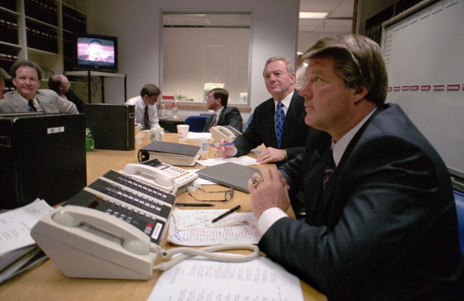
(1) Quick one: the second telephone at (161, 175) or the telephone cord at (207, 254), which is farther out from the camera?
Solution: second telephone
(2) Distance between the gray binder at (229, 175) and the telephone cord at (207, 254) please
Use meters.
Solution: 0.561
